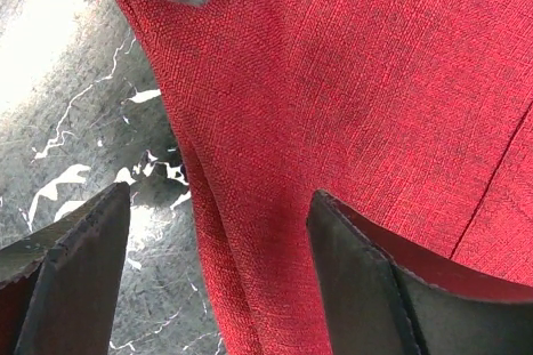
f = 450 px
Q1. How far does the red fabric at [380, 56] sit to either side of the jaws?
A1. 6.0 centimeters to the right

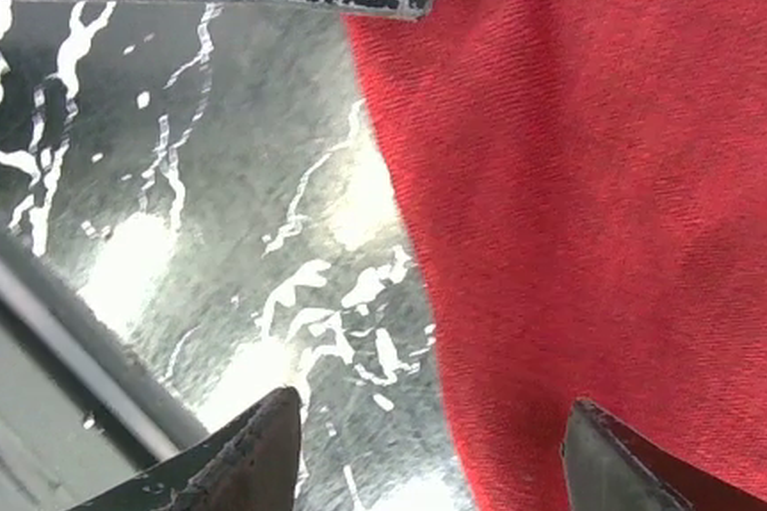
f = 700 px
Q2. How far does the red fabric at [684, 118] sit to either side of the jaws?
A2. 5.7 centimeters to the right

